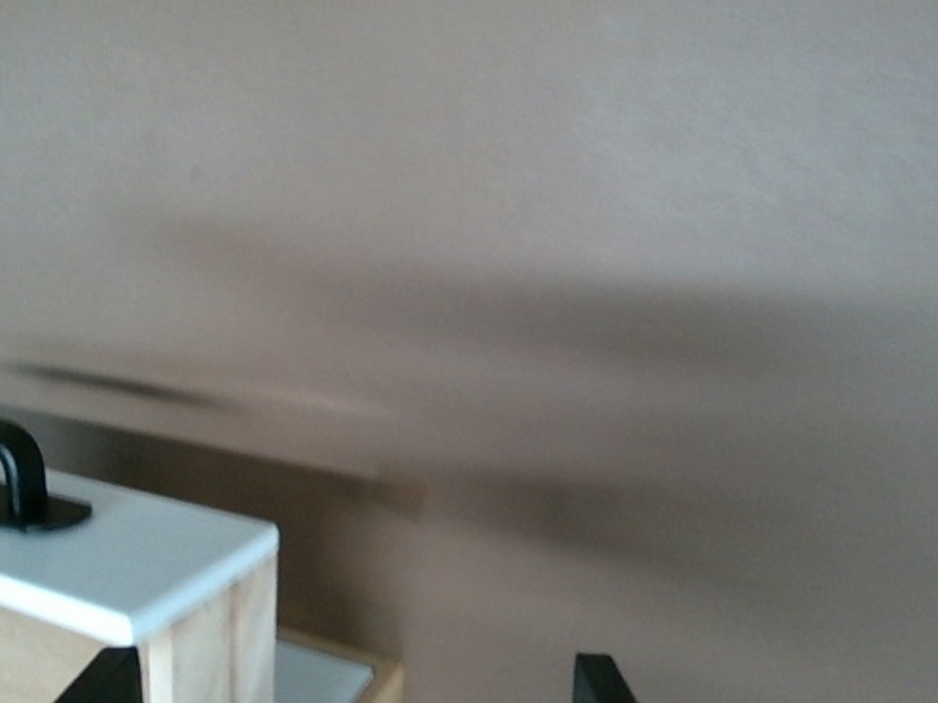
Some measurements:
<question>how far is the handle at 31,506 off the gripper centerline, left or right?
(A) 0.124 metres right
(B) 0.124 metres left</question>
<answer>B</answer>
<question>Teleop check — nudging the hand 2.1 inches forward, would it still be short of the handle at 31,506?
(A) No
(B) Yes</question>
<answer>B</answer>
